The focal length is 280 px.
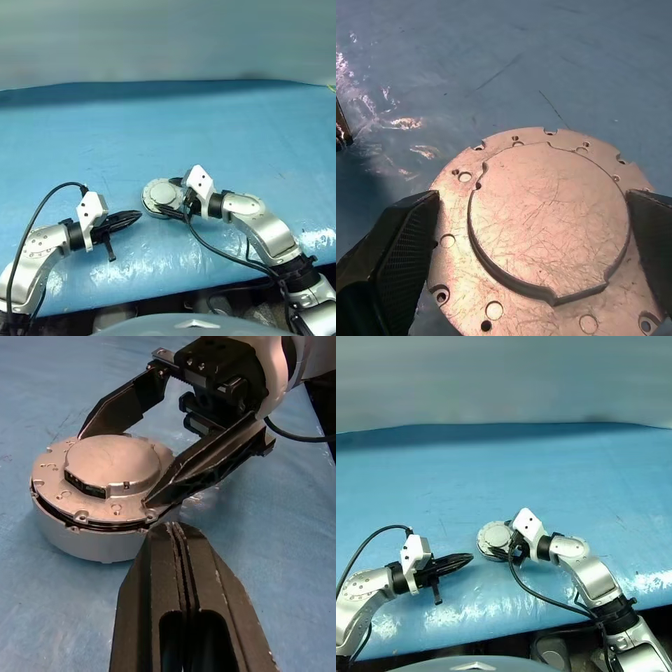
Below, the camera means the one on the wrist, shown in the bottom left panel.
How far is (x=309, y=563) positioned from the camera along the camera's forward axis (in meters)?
0.192

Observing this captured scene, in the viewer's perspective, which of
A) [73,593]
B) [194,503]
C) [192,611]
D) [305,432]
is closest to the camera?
[192,611]

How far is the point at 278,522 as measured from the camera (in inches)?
8.56

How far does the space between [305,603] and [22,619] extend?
0.513ft

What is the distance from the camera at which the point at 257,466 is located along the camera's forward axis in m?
0.275

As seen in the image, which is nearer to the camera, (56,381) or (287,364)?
(287,364)

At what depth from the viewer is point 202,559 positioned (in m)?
0.073

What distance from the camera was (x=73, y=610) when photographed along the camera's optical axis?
138mm

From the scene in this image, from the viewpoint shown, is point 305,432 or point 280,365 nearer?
point 280,365

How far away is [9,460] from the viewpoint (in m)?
0.220

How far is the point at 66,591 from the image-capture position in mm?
145

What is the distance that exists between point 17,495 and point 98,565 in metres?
0.086

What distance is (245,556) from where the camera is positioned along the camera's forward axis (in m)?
0.186

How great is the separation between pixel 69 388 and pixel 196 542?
1.104ft

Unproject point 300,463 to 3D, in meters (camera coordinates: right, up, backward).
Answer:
(0.135, 0.041, -0.293)

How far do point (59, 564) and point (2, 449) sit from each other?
0.451 ft

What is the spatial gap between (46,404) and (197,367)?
21.9 cm

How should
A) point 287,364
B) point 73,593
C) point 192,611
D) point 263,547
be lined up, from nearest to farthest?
point 192,611 < point 73,593 < point 287,364 < point 263,547

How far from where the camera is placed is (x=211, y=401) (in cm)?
16.6

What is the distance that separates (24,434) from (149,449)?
14.9 cm

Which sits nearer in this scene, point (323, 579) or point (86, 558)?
point (86, 558)

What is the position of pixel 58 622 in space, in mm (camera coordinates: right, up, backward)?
(-54, -59, -132)

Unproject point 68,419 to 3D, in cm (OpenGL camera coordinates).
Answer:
(-10.5, 8.9, -28.6)
